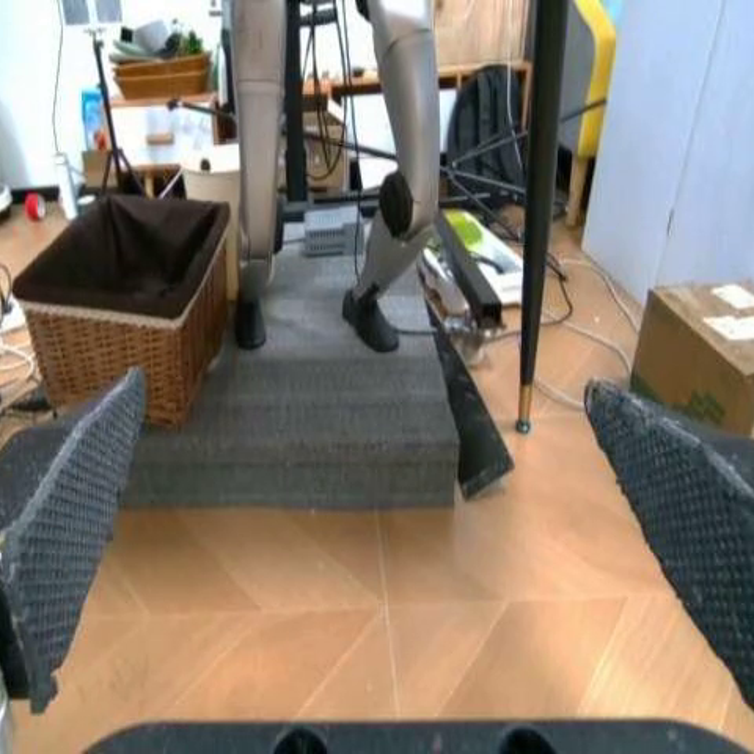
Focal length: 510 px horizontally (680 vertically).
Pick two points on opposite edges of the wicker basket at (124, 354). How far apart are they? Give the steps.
Physical size ≈ 40.3 cm
Edge pixels: (44, 381), (224, 321)
Apparent size = √((224 − 44)² + (381 − 321)²) = 190 px
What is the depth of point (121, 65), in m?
2.08
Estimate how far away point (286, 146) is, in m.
1.88
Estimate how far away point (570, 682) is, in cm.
72.1
